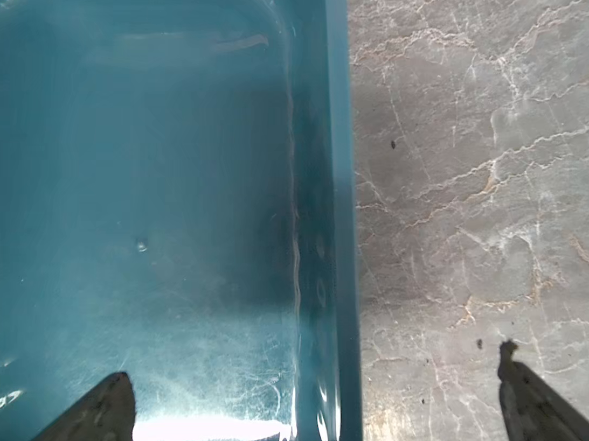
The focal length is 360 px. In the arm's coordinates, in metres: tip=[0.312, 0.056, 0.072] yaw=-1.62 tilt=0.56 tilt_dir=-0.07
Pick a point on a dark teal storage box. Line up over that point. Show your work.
Dark teal storage box: at (139, 135)
Where the gripper would land: (312, 341)
Offset right in the picture ≈ -0.076 m
Offset up in the picture ≈ 0.081 m
Picture right, in the arm's axes = (cos(yaw), sin(yaw)) = (cos(-1.62), sin(-1.62)) = (-0.049, -0.999)
Picture up, in the arm's axes = (-sin(yaw), cos(yaw)) = (0.999, -0.049)
Move = offset right * picture right + offset up * picture up = -0.076 * (-0.049, -0.999) + 0.081 * (0.999, -0.049) = (0.085, 0.072) m
New position = tip + move = (0.312, 0.056) + (0.085, 0.072) = (0.397, 0.128) m
Distance to move = sqrt(0.085^2 + 0.072^2) = 0.111 m
Lined up before moving (within 0.02 m)? 0.111 >= 0.02, so no
